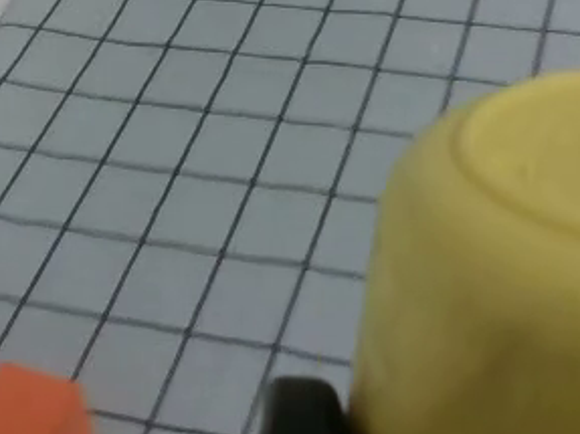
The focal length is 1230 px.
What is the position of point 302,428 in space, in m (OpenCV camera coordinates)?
(0.001, 0.018, 0.105)

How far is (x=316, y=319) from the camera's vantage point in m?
0.631

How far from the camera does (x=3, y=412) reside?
0.571 metres

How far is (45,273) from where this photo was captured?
0.681 metres

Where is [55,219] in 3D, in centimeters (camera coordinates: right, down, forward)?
(-13.6, 0.1, 70.9)

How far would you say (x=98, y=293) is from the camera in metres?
0.662

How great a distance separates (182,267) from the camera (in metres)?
0.671

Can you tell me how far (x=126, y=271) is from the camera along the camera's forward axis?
2.208ft

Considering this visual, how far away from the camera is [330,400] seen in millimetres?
112

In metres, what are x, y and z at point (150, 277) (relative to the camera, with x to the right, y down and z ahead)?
(-0.076, 0.033, 0.669)

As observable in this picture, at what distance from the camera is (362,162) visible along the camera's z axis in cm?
71.3

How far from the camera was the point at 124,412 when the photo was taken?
604 mm
